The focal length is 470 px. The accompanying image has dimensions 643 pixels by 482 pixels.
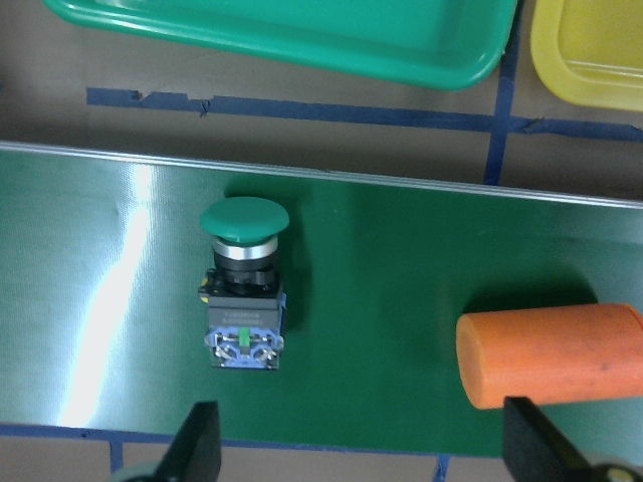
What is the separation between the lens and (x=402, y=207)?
9.01 inches

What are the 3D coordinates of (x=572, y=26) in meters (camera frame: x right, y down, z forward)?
(0.143, -0.124, 0.268)

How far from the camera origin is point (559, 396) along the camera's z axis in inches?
8.61

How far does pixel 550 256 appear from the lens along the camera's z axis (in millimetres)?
238

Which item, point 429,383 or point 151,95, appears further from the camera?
point 151,95

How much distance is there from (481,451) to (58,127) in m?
0.312

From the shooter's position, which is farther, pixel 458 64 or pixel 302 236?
pixel 458 64

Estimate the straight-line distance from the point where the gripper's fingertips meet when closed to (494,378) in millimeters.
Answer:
84

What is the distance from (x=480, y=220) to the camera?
232 mm

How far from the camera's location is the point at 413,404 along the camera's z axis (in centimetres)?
25.5

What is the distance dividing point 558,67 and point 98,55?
256mm

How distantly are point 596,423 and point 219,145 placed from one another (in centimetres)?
27.1

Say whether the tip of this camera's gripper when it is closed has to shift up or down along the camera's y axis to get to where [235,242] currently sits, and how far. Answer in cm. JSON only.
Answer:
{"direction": "up", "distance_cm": 5.7}

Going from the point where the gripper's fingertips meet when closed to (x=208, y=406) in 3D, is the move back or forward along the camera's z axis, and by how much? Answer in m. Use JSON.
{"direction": "back", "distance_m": 0.020}

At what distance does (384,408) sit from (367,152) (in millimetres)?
150

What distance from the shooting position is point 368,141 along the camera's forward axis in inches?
11.26

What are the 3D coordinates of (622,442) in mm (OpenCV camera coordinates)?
(170, 115, 264)

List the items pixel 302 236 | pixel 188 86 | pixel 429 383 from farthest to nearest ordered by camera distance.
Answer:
pixel 188 86, pixel 429 383, pixel 302 236

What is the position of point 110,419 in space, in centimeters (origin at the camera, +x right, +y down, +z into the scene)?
(-11.7, 9.7, 25.5)

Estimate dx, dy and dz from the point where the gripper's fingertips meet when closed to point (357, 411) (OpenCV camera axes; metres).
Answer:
(0.007, 0.035, 0.095)

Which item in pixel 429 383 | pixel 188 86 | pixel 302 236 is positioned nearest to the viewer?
pixel 302 236

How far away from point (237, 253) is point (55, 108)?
16.6 centimetres

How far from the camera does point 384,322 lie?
244 mm

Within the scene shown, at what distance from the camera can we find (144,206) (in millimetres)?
228

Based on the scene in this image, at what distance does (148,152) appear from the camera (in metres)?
0.286

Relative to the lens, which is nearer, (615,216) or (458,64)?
(615,216)

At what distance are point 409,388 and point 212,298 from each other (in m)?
0.119
